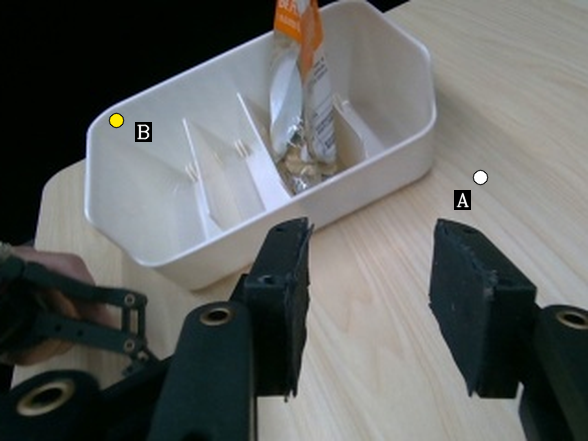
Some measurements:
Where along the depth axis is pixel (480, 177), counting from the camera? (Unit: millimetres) 280 mm
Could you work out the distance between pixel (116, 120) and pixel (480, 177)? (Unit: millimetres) 283 mm
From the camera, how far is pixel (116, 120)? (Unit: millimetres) 328 mm
